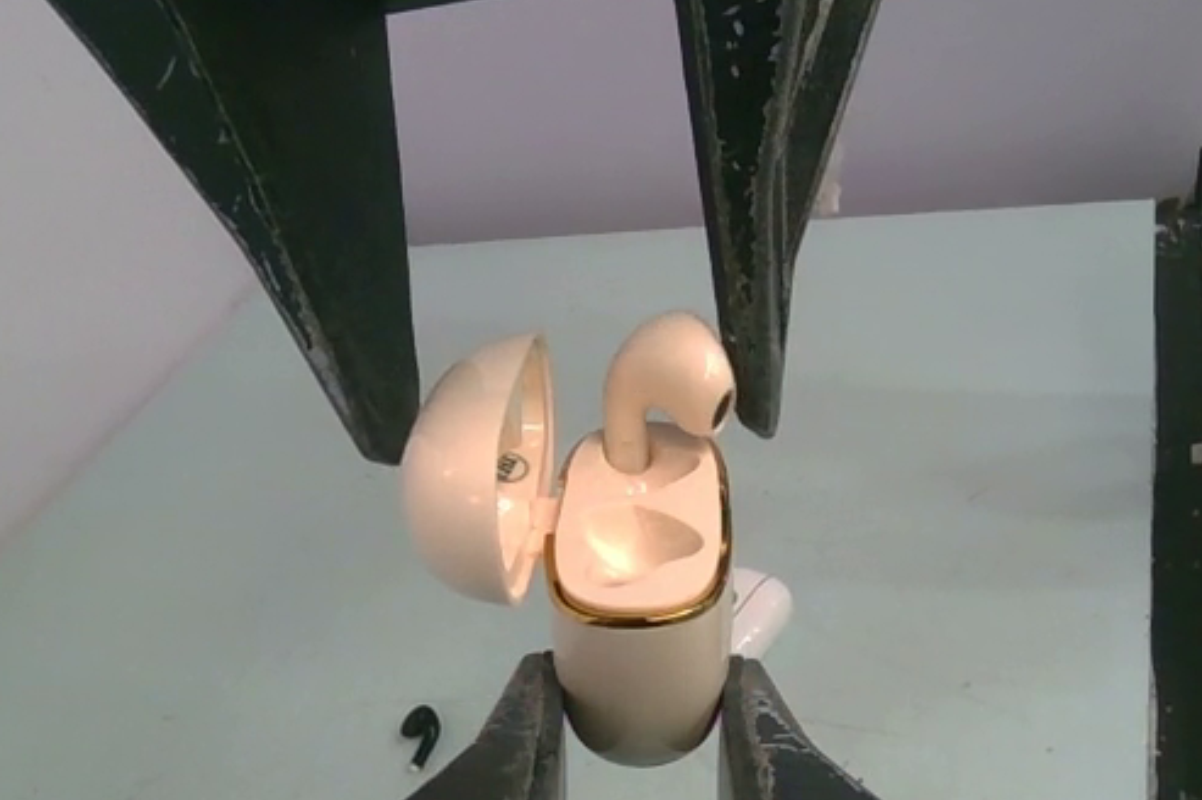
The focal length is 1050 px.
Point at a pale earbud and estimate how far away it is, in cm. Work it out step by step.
Pixel: (669, 371)
Opposite edges: (606, 417), (724, 354)
Size in the image = sqrt((724 - 606)^2 + (417 - 354)^2) = 134 px
Actual size ≈ 1.8 cm
Depth = focal length * actual size / size in the image = 1050 * 1.8 / 134 = 14.1 cm
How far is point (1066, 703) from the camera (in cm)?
42.5
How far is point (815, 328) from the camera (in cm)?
65.6
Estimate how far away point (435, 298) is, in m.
0.81
